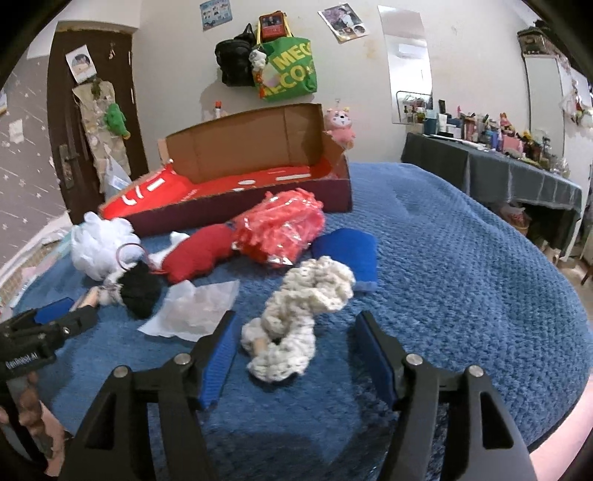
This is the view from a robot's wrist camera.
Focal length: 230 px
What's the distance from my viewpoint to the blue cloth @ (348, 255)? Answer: 6.2 inches.
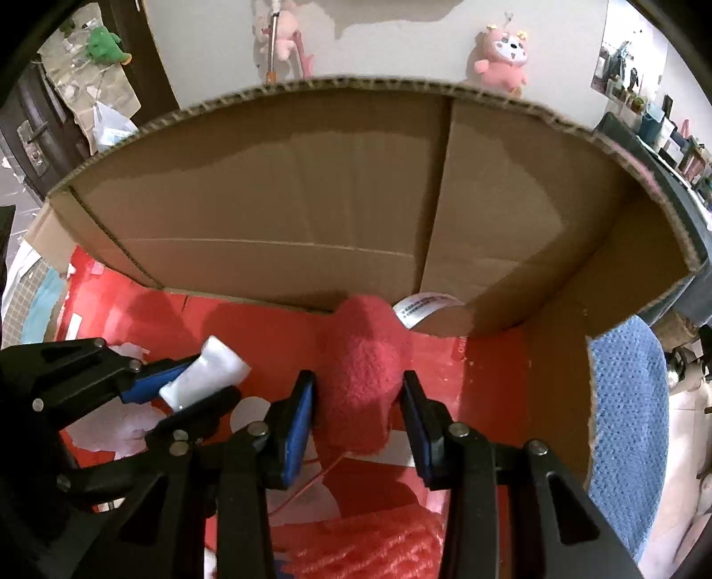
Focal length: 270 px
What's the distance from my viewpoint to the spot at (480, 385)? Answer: 5.7 inches.
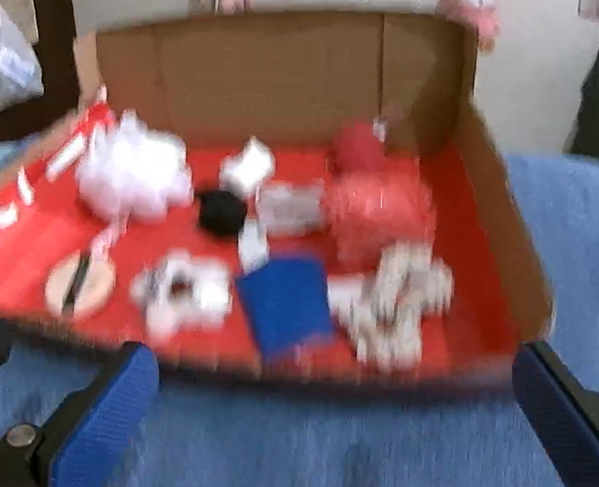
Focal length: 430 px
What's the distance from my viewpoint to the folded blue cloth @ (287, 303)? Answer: 9.3 inches.
